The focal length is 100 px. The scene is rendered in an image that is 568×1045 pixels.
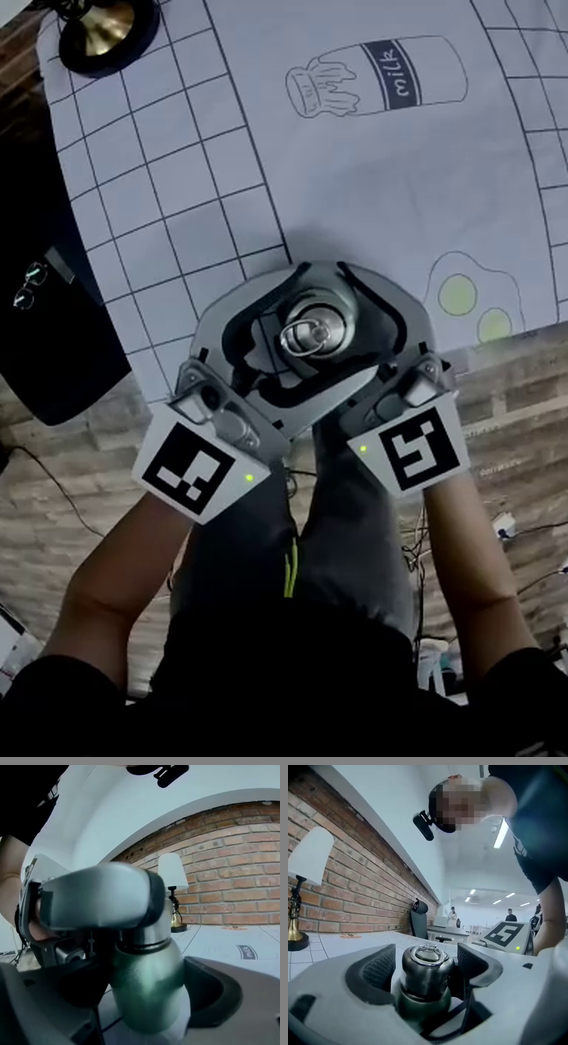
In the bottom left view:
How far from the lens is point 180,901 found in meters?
0.561

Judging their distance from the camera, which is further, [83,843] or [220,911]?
[83,843]

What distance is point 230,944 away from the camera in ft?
0.681

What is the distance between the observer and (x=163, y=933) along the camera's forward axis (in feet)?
0.206

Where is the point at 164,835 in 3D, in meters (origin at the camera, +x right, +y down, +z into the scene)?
(0.174, -0.515, 0.610)

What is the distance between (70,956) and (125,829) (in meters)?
0.920

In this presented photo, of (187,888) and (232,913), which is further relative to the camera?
(187,888)

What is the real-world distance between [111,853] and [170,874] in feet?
2.437

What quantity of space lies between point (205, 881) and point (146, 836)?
0.610 metres

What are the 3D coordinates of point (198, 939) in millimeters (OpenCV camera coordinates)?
(208, 123, 296)

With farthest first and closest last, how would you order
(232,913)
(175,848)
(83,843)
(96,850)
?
(83,843) → (96,850) → (175,848) → (232,913)

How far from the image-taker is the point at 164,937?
64 mm

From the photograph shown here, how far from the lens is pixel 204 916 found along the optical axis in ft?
1.513

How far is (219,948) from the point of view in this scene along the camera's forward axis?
0.200 m

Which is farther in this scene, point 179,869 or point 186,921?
point 186,921

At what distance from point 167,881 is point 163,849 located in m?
0.367

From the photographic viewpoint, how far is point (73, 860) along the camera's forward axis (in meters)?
1.876

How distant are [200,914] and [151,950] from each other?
535 mm

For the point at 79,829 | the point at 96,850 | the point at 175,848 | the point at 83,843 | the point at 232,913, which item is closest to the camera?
the point at 232,913

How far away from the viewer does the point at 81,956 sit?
0.097 metres

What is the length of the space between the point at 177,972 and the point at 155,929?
0.137 ft

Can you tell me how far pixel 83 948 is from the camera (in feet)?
0.333

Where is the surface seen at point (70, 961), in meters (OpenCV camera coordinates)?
(-0.076, 0.059, 0.080)
